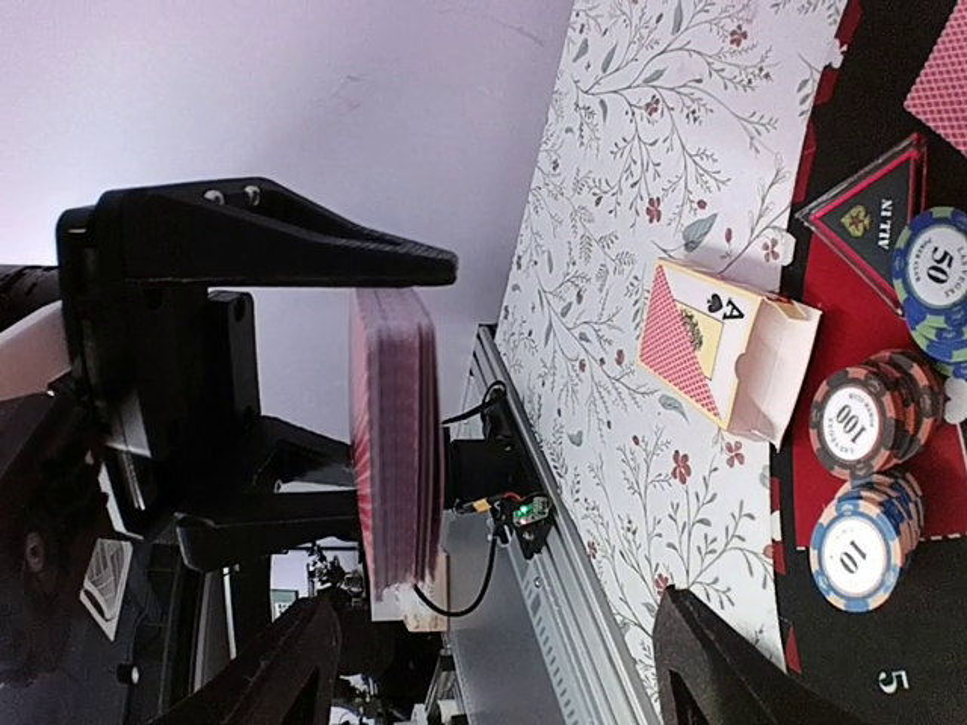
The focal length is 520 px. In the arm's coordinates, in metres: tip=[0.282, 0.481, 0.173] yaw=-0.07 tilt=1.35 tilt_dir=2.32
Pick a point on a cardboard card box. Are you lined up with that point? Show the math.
Cardboard card box: pixel (730, 343)
Spot straight below the gripper: (493, 623)
Gap right in the picture: about -0.063 m, after correcting for the viewing angle (in raw pixels, the point is right of the landing spot)
Gap up in the picture: about 0.089 m
Picture right, in the arm's axes = (cos(yaw), sin(yaw)) = (cos(-0.07), sin(-0.07)) = (0.998, -0.070)
Picture up, in the arm's axes = (-sin(yaw), cos(yaw)) = (0.070, 0.998)
Move = gap right * picture right + gap up * picture up = -0.063 * (0.998, -0.070) + 0.089 * (0.070, 0.998) = (-0.057, 0.093) m
Goal = tip + move = (0.282, 0.481) + (-0.057, 0.093) = (0.225, 0.574) m
Distance to move = sqrt((-0.057)^2 + 0.093^2) = 0.109 m
Lined up (within 0.02 m)? 0.109 >= 0.02, so no
